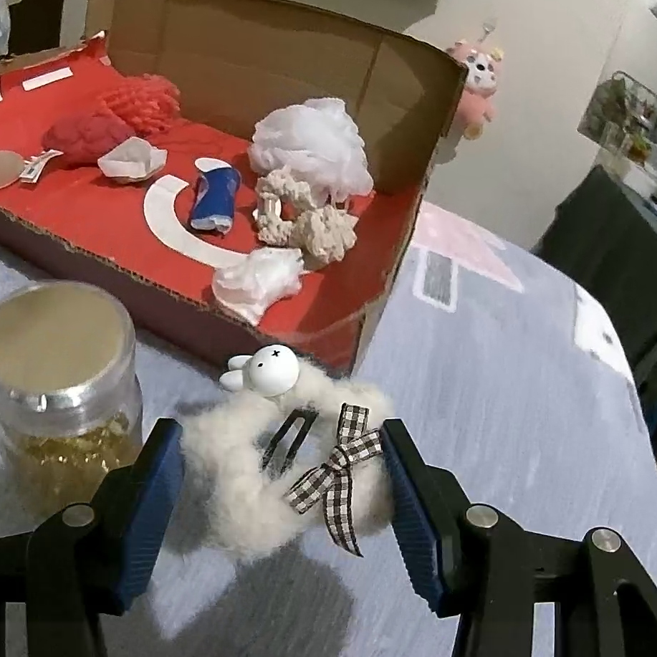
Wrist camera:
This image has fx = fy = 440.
After applying np.flipud to the image, which would appear higher, the white plush bunny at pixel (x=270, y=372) or the white fluffy sheep toy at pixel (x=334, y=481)?
Answer: the white fluffy sheep toy
If the picture were flipped upside down, would the white plush bunny be below the white fluffy sheep toy?
Answer: yes
